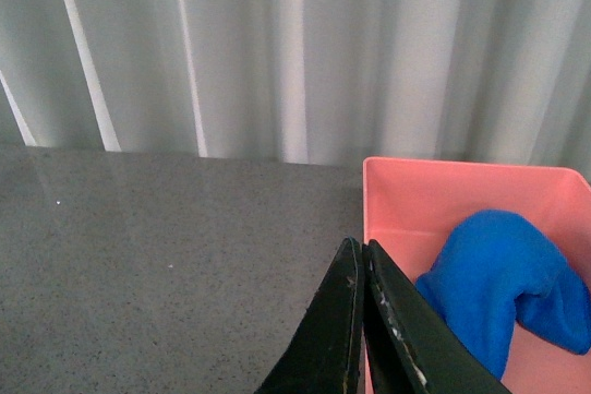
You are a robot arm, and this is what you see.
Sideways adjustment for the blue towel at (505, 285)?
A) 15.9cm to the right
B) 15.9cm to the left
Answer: A) 15.9cm to the right
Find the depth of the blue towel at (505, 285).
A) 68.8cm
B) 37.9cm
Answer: B) 37.9cm
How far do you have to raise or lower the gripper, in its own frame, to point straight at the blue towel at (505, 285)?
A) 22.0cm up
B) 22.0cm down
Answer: B) 22.0cm down
